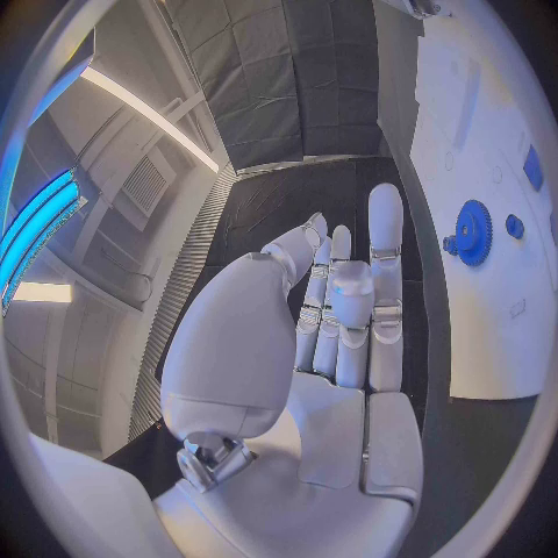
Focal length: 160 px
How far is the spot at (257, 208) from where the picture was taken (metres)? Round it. 1.15 m
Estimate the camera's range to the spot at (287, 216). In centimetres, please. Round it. 101 cm
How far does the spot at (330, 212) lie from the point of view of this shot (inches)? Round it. 36 in
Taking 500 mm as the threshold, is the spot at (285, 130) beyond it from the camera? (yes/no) Yes
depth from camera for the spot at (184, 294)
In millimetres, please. 1068 mm
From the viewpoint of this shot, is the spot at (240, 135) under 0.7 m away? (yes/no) No
